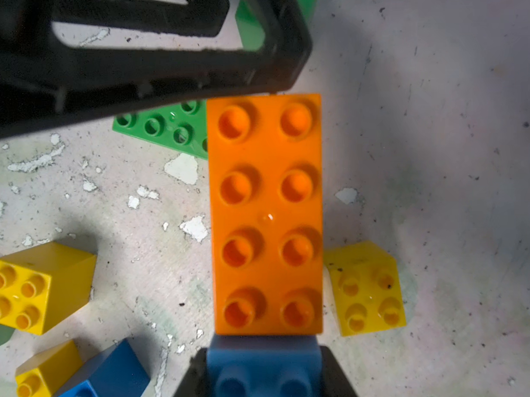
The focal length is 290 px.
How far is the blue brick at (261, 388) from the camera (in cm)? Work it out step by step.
Real size ~ 3.0 cm
Opposite edges: (209, 388), (321, 388)
Size in pixels = 321 - 209 = 112 px
Depth = focal length * real size / size in pixels = 290 * 3.0 / 112 = 7.8 cm
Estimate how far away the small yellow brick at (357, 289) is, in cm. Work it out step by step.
Real size ~ 3.2 cm
Opposite edges: (333, 295), (399, 280)
Size in pixels = sqrt((399 - 333)**2 + (295 - 280)**2) = 68 px
Depth = focal length * real size / size in pixels = 290 * 3.2 / 68 = 13.6 cm
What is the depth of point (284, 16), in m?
0.080
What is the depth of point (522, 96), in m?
0.168
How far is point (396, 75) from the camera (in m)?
0.171
